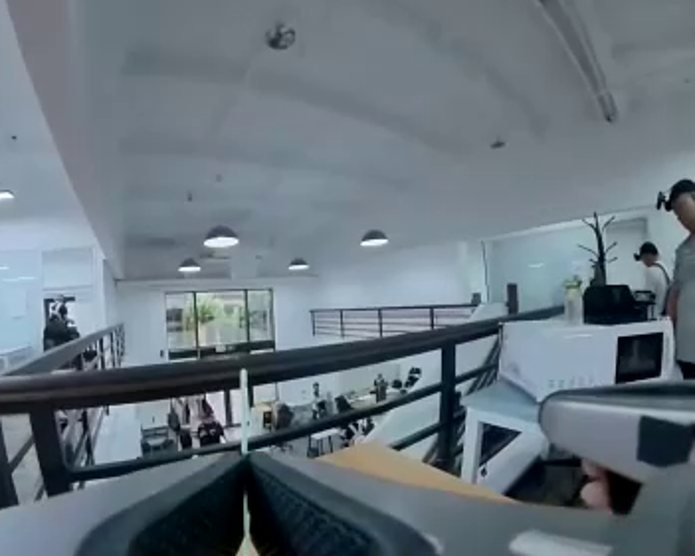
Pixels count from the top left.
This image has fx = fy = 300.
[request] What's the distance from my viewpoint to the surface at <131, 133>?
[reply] 3.15 m.
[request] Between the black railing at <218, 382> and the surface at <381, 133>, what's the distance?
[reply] 4.79 m.
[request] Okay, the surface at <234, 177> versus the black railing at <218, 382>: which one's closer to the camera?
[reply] The black railing at <218, 382>.
